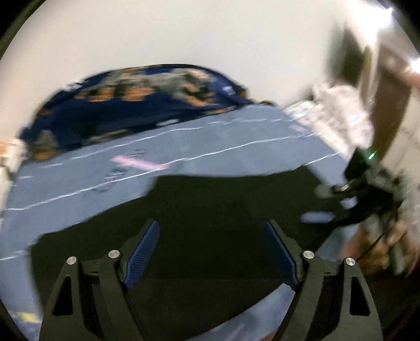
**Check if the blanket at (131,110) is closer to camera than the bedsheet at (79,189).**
Nope

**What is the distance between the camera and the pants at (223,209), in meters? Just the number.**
0.242

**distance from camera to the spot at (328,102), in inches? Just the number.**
32.2

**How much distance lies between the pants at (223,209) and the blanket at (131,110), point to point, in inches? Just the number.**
13.3

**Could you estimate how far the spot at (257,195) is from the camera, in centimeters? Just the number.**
27.6

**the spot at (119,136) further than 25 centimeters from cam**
Yep

